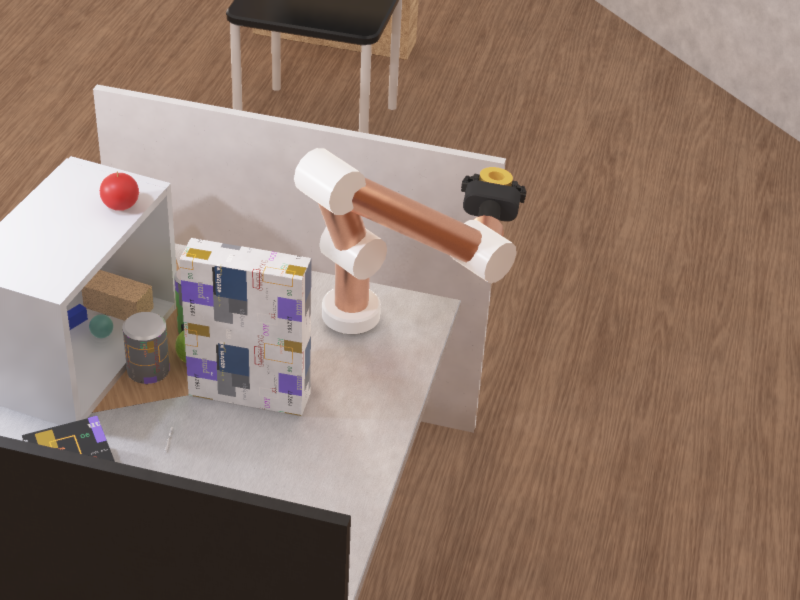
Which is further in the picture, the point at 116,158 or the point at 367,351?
the point at 116,158

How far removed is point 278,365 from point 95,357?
1.178ft

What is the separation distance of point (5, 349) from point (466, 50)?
9.000 ft

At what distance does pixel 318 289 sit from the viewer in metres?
2.681

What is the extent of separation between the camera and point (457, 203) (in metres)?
2.936

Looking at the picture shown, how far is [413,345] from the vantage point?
8.429 feet

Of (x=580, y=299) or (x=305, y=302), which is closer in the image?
(x=305, y=302)

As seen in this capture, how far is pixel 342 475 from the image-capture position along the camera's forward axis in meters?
2.312

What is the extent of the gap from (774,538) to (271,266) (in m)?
1.477

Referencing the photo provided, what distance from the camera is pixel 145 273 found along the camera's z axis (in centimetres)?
258.6

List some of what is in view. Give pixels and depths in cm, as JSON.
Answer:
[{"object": "can", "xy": [146, 347], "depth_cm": 239.7}, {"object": "box", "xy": [247, 325], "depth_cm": 230.7}]

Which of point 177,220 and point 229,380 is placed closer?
point 229,380

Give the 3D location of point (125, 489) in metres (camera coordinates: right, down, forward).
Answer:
(-0.379, 0.261, 1.941)

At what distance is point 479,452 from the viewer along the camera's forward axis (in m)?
3.284

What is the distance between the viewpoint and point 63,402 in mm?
2330

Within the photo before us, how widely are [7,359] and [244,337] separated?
39.1cm

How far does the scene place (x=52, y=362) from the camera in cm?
227.8

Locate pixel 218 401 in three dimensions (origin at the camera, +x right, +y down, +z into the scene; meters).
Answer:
(-0.314, 0.176, 2.432)
